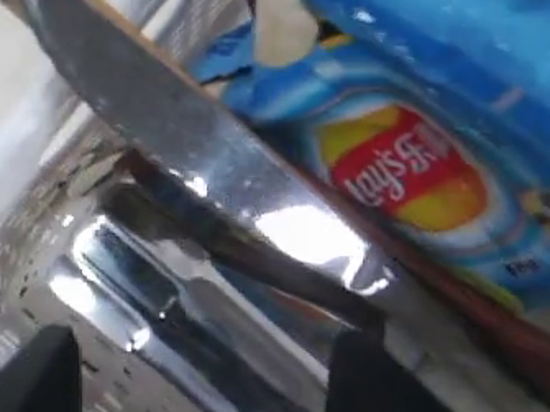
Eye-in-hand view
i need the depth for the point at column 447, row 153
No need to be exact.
16 cm
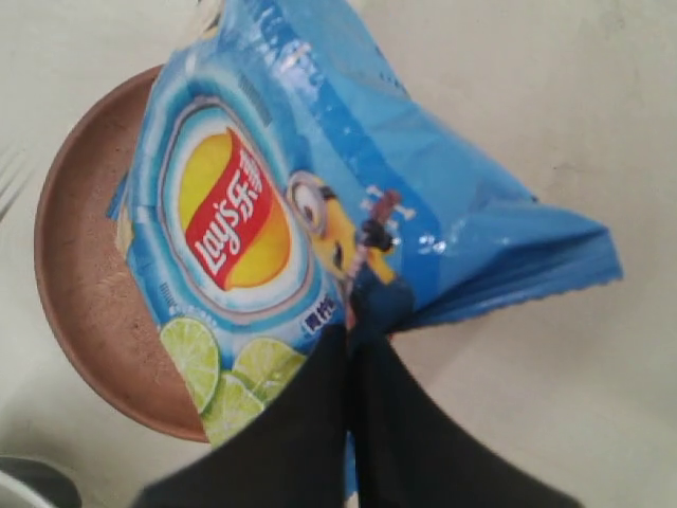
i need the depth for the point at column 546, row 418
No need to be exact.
20 cm
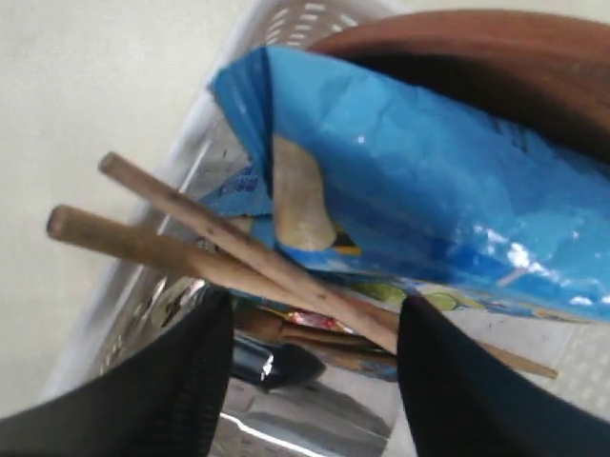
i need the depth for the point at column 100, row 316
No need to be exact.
18 cm
